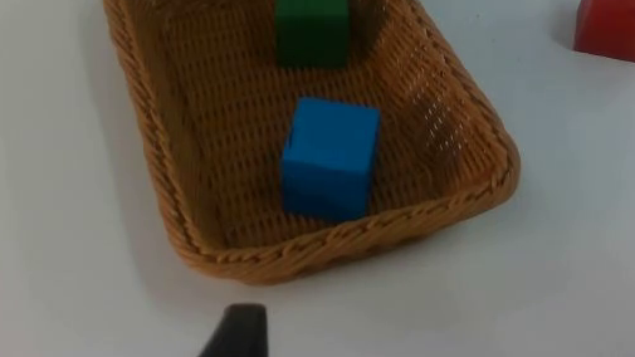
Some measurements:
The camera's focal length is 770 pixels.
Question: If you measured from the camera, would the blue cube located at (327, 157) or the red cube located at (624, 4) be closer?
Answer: The blue cube.

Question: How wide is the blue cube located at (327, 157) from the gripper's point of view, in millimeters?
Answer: 49 mm.

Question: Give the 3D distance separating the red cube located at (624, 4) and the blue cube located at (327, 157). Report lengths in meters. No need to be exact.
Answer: 0.25 m.

